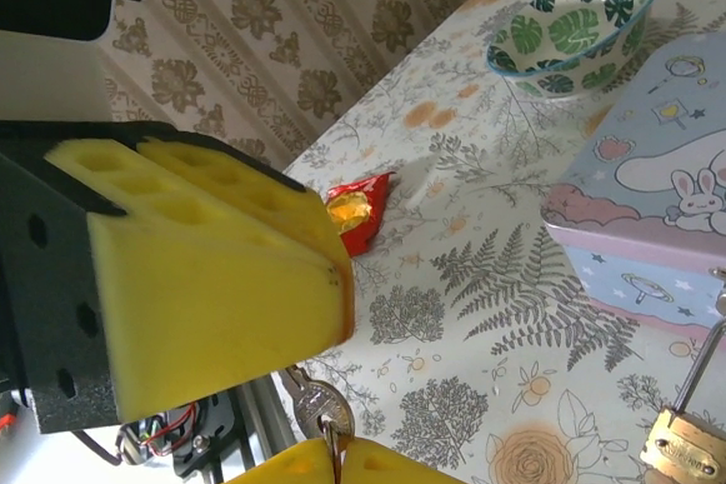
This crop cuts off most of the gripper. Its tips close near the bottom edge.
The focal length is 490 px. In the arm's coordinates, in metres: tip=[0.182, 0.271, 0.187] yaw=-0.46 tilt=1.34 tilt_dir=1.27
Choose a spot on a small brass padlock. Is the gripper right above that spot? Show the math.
Small brass padlock: at (687, 449)
Spot straight below the gripper: (336, 465)
Gap right in the image ≈ 0.064 m
Gap up in the image ≈ 0.052 m
Image right, in the arm's axes = (cos(yaw), sin(yaw)) = (cos(-0.46), sin(-0.46)) = (0.896, -0.444)
Image up, in the arm's axes = (-sin(yaw), cos(yaw)) = (0.444, 0.896)
Move = gap right × image right + gap up × image up = 0.064 × (0.896, -0.444) + 0.052 × (0.444, 0.896) = (0.080, 0.018) m
Target = tip + move = (0.182, 0.271) + (0.080, 0.018) = (0.262, 0.289) m
Length of the move = √(0.080² + 0.018²) = 0.082 m
Lined up (within 0.02 m)? 0.082 ≥ 0.02, so no
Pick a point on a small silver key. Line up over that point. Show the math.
Small silver key: at (325, 409)
Spot straight below the gripper: (336, 465)
Gap right in the image ≈ 0.001 m
Gap up in the image ≈ 0.009 m
Image right, in the arm's axes = (cos(yaw), sin(yaw)) = (cos(-0.46), sin(-0.46)) = (0.896, -0.444)
Image up, in the arm's axes = (-sin(yaw), cos(yaw)) = (0.444, 0.896)
Move = gap right × image right + gap up × image up = 0.001 × (0.896, -0.444) + 0.009 × (0.444, 0.896) = (0.005, 0.008) m
Target = tip + move = (0.182, 0.271) + (0.005, 0.008) = (0.187, 0.279) m
Length of the move = √(0.005² + 0.008²) = 0.009 m
Lined up before the move (within 0.02 m)? 0.009 < 0.02, so yes
